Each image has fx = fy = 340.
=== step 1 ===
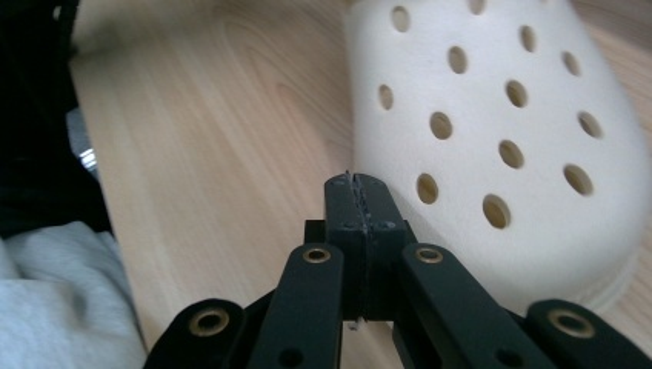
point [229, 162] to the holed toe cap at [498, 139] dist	13.9 cm.
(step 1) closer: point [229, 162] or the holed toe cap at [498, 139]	The holed toe cap at [498, 139].
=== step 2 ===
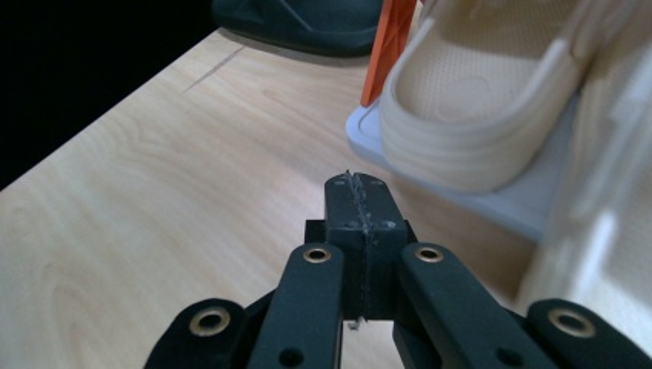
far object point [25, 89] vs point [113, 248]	Point [25, 89].
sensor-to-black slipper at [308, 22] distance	31.0 cm.
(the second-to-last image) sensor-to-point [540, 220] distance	10.0 cm.
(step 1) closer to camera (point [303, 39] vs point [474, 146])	Point [474, 146].
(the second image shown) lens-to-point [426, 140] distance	15.9 cm.
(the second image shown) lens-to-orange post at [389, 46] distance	23.2 cm.
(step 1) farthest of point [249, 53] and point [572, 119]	Point [249, 53].
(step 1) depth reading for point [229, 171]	19.1 cm.
